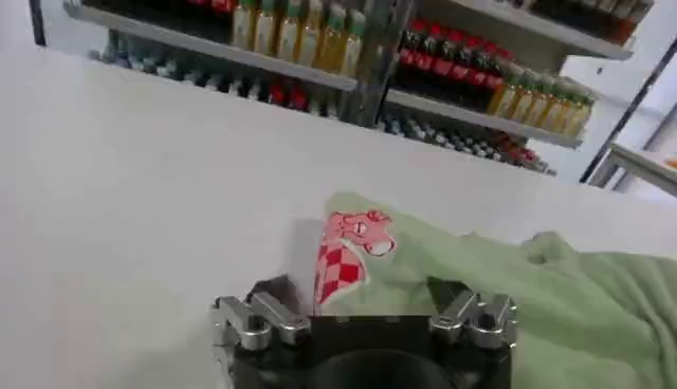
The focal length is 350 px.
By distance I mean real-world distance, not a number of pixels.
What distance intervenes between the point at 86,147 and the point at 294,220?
18.9 centimetres

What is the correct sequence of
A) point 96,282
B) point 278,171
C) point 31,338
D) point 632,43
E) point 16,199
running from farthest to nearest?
1. point 632,43
2. point 278,171
3. point 16,199
4. point 96,282
5. point 31,338

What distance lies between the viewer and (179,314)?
18.9cm

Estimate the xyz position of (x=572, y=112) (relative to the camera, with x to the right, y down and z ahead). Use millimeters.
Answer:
(924, -343, 1372)

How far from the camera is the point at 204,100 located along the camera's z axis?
0.459 m

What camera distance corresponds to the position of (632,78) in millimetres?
2010

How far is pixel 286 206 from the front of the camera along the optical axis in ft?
1.008

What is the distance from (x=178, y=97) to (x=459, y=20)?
1.346 metres

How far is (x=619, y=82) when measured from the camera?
2.013 m

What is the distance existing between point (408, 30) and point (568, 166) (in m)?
1.731

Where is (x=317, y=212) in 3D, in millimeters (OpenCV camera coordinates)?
(-19, 13, 313)

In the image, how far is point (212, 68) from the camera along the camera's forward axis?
4.379ft

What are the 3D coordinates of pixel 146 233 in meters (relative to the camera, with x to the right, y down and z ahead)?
(-0.129, 0.023, 0.232)

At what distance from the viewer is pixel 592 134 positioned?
7.171 ft

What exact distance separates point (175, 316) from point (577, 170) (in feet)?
8.875

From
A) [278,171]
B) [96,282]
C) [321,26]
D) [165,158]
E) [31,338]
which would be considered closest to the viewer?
[31,338]

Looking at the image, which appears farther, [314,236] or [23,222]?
[314,236]

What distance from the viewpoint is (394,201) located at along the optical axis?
1.226 feet

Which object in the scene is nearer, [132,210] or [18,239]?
[18,239]

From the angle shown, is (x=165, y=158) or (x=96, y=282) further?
(x=165, y=158)

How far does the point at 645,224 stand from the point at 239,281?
0.650m

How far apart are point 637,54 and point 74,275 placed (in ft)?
8.660

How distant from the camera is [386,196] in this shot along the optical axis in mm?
378
